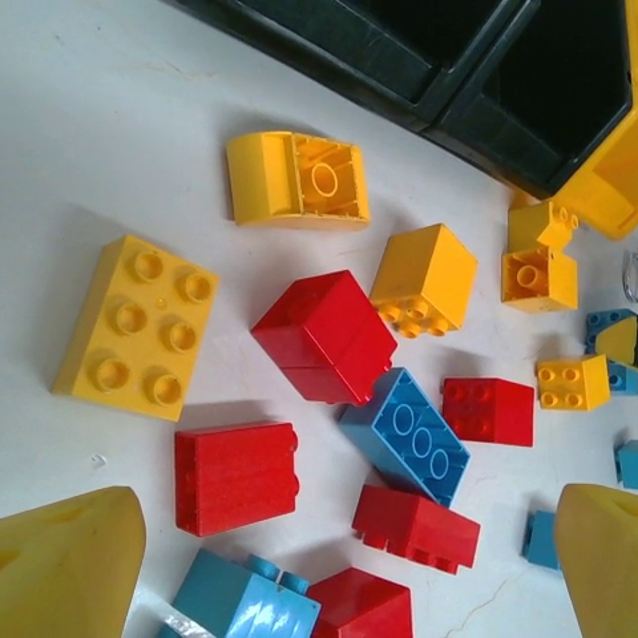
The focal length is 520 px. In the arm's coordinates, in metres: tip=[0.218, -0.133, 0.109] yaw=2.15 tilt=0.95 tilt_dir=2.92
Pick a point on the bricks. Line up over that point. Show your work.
Bricks: at (235, 473)
Spot straight below the gripper: (128, 467)
Error right in the image: about 0.030 m
Error up in the image: about -0.004 m
Image right, in the arm's axes = (cos(yaw), sin(yaw)) = (cos(2.15), sin(2.15)) = (-0.547, 0.837)
Image up, in the arm's axes = (-sin(yaw), cos(yaw)) = (-0.837, -0.547)
Move = error right * image right + error up * image up = 0.030 * (-0.547, 0.837) + (-0.004) * (-0.837, -0.547) = (-0.013, 0.027) m
Target = tip + move = (0.218, -0.133) + (-0.013, 0.027) = (0.205, -0.106) m
Length of the move = sqrt((-0.013)^2 + 0.027^2) = 0.030 m
Lined up already (within 0.02 m)? 0.030 >= 0.02, so no
